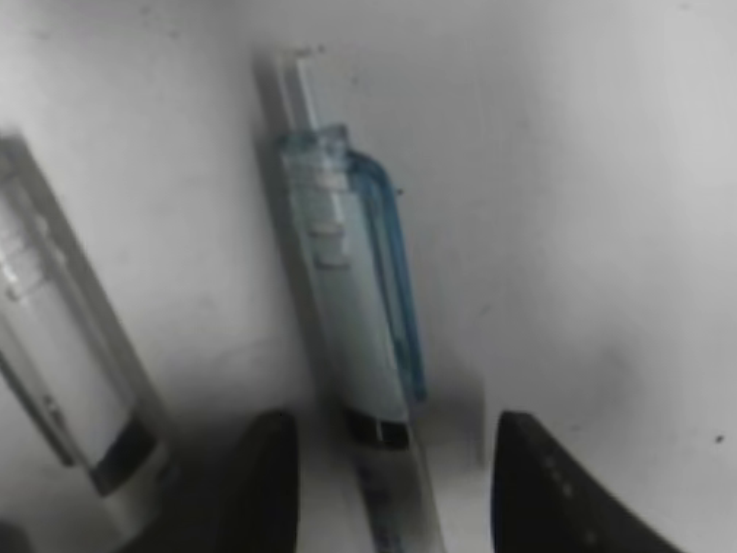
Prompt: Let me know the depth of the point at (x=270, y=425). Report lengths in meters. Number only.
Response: 0.111

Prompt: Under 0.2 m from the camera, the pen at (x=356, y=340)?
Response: yes

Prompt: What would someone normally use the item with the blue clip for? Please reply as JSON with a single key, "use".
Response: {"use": "writing"}

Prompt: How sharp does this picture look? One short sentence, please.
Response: The picture is rather soft and blurry, without much crisp detail.

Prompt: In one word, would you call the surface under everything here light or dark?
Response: Light

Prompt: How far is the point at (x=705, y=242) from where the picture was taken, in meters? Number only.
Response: 0.132

